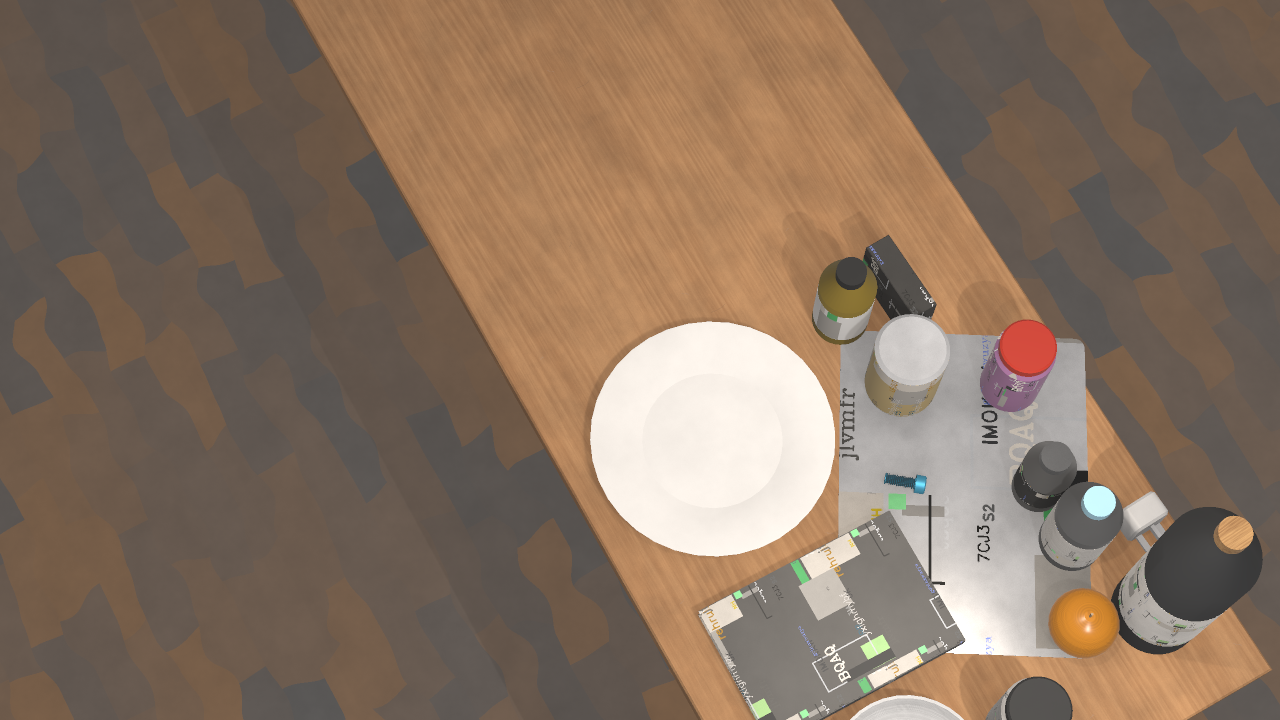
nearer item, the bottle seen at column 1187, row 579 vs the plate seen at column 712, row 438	The bottle.
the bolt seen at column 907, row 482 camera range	2.19 metres.
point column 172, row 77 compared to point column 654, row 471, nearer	Point column 654, row 471.
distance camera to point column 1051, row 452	2.09 metres.
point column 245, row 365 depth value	3.01 metres.
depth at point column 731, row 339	2.24 metres.
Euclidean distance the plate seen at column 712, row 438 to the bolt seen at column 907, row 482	0.20 metres.
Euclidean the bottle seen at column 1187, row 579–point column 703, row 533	0.49 metres.
